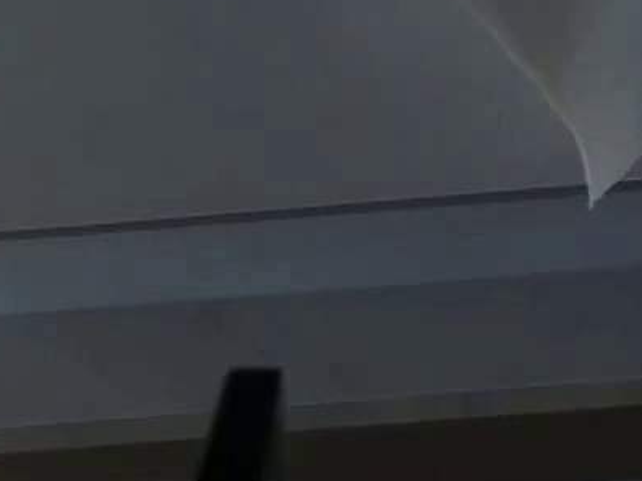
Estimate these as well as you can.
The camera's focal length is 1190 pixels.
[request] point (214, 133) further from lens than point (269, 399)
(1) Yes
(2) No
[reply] 1
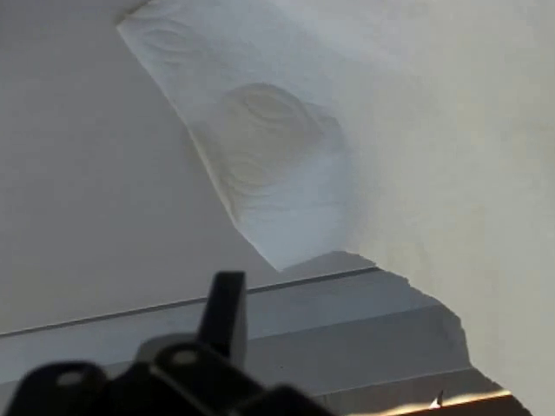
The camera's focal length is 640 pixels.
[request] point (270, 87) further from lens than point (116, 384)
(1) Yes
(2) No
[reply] 1
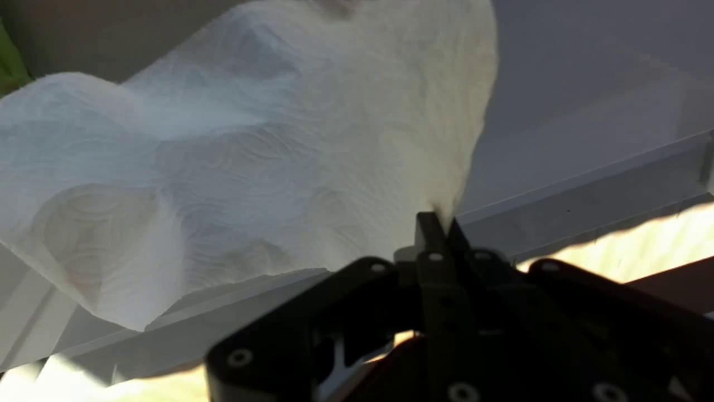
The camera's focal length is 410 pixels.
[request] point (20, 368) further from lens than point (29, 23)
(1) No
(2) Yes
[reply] 2
